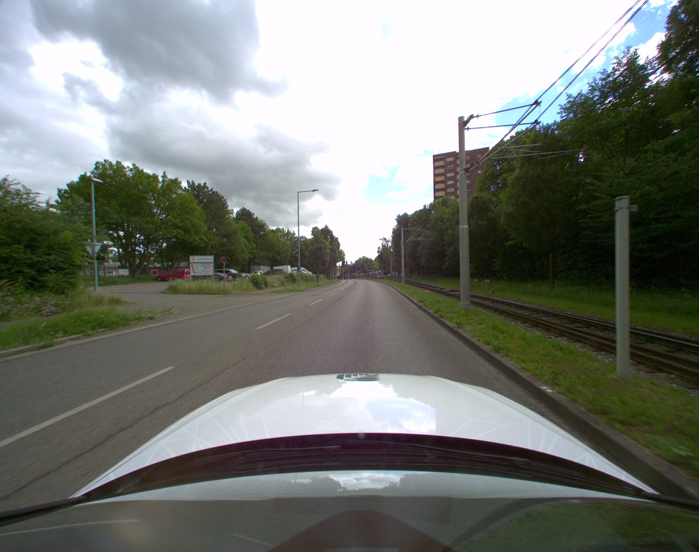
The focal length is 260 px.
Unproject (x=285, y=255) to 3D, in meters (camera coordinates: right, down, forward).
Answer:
(-18.61, -5.08, 71.13)

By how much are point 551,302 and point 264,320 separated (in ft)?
42.1

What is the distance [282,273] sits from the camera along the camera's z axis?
35.6 m

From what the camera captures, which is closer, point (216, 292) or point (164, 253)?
point (216, 292)

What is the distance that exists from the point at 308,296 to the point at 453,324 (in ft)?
46.0

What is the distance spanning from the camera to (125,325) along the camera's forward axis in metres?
7.73

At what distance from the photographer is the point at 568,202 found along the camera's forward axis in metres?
16.1

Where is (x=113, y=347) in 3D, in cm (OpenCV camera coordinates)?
(-531, 159, 577)

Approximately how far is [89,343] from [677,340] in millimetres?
13075

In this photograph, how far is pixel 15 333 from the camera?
5.94m

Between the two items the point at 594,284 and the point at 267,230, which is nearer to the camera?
the point at 594,284

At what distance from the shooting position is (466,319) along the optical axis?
752 cm

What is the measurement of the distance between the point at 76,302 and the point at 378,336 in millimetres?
12657

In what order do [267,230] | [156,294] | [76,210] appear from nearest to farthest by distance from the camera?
[156,294] < [76,210] < [267,230]

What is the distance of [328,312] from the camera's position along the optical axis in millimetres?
10496

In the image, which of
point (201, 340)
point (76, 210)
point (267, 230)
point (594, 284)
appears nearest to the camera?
point (201, 340)

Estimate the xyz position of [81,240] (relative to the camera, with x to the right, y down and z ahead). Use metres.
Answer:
(-11.43, -1.39, 10.95)

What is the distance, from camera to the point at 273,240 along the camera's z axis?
70802mm

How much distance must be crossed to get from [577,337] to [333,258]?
45.5m

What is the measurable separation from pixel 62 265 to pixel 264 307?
801 cm

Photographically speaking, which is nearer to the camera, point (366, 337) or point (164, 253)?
point (366, 337)

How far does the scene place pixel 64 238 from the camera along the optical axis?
10.8 m

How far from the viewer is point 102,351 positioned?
5.37 metres
